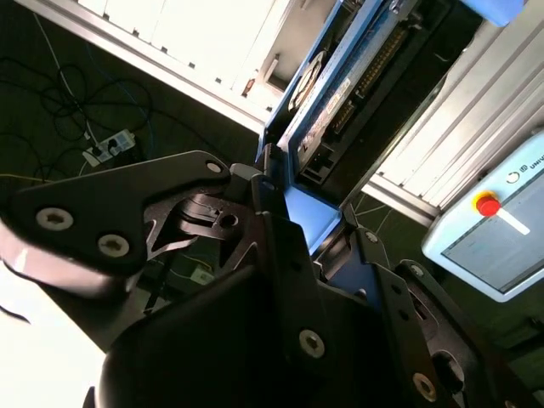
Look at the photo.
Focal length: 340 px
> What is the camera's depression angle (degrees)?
59
